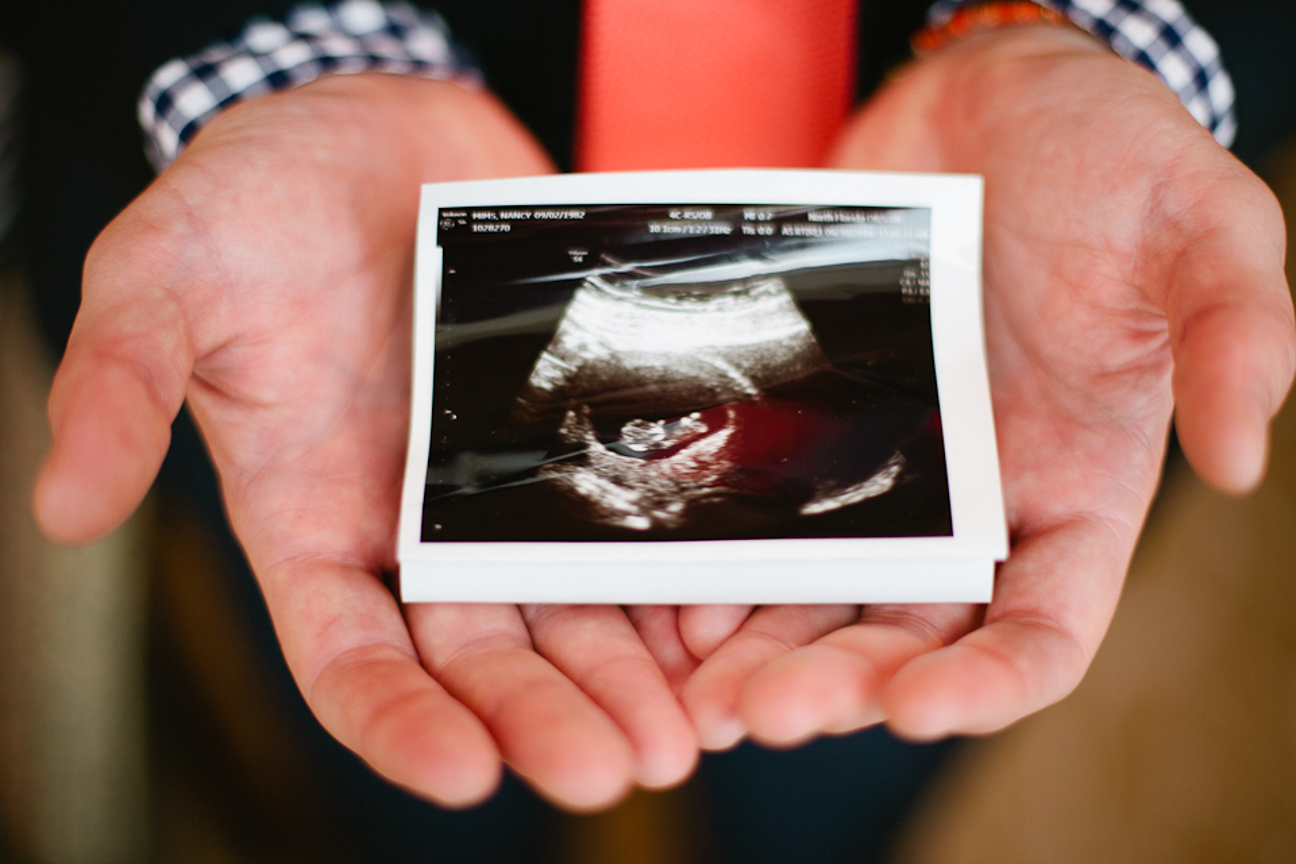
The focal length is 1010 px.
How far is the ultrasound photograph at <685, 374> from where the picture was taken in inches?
Measured from the camera, the ultrasound photograph at <685, 374> is 8 inches away.
